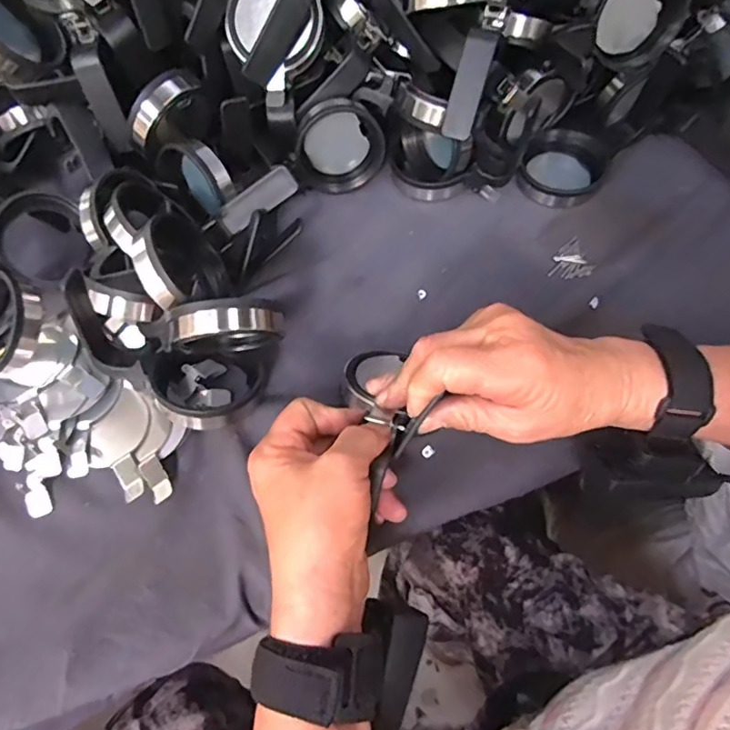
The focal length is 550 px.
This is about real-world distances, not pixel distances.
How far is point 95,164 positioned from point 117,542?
27.7cm

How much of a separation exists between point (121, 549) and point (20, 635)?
2.62 inches

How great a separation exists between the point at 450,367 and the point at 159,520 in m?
0.201

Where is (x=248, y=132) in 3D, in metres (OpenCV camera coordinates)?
(-0.096, -0.190, 0.454)

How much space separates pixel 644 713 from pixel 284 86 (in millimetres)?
444

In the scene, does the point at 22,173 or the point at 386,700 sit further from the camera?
the point at 22,173

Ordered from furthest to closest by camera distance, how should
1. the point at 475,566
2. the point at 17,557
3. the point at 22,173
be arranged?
1. the point at 22,173
2. the point at 475,566
3. the point at 17,557

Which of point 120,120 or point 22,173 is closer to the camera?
point 120,120

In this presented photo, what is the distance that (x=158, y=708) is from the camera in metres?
0.329

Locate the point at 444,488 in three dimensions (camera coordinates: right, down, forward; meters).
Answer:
(0.051, 0.081, 0.358)

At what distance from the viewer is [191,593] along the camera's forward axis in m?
0.312

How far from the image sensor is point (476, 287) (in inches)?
17.04

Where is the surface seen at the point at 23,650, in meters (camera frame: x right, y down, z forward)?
(-0.188, 0.157, 0.286)

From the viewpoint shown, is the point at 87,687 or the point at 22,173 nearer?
the point at 87,687

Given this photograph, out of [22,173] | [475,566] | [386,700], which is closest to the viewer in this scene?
[386,700]

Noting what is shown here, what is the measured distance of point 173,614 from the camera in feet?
1.009

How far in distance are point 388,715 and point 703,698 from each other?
14.1 centimetres

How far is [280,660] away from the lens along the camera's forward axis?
0.230m

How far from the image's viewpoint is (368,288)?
0.426 meters

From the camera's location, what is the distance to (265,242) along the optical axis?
0.420 metres

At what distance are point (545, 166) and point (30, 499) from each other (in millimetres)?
489

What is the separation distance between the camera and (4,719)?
277 millimetres

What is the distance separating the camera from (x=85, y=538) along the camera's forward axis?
0.322 meters
